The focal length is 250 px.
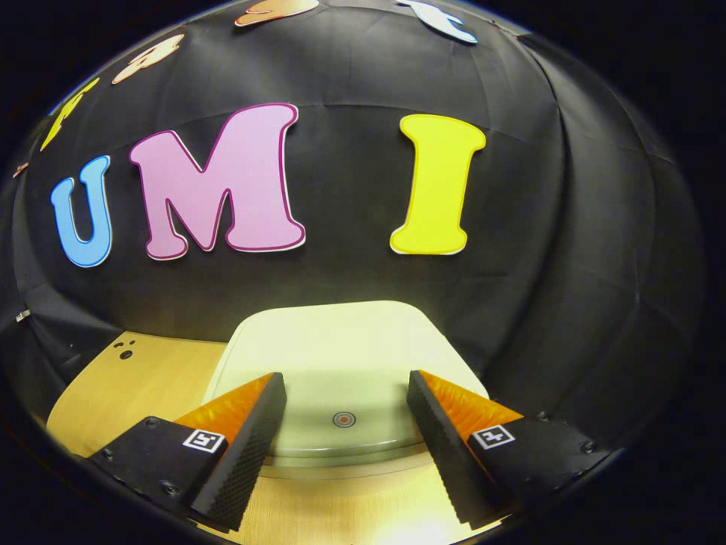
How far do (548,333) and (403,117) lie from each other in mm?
634

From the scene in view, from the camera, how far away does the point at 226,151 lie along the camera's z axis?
0.31 metres

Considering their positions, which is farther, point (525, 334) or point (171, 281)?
point (525, 334)

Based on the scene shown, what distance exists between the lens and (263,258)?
0.43 m

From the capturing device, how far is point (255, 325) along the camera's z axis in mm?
231

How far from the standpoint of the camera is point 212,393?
0.13 m

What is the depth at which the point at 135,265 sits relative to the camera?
0.37 meters

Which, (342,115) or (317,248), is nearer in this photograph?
(342,115)

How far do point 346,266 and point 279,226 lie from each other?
15.0 centimetres

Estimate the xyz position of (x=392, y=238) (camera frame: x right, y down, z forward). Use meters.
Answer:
(0.053, -0.069, 0.436)

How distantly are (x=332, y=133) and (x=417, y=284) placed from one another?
0.36 metres

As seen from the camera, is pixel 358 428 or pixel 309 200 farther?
pixel 309 200

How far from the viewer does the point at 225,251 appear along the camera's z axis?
40.4 centimetres

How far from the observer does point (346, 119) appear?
12.62 inches

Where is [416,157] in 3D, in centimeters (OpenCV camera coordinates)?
(9.3, -21.8, 36.1)

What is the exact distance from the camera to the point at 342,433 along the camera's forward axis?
0.12 meters

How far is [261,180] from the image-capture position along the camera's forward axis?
1.147 feet

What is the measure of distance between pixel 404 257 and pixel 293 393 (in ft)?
1.20

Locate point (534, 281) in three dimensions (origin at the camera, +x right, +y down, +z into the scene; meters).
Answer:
(0.445, 0.020, 0.515)

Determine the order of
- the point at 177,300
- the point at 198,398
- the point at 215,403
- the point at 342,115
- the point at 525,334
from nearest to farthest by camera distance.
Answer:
1. the point at 215,403
2. the point at 342,115
3. the point at 198,398
4. the point at 177,300
5. the point at 525,334

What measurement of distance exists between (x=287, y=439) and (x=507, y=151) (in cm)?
57.0

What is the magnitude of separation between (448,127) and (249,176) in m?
0.35

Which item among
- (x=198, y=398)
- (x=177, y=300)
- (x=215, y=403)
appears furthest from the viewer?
(x=177, y=300)
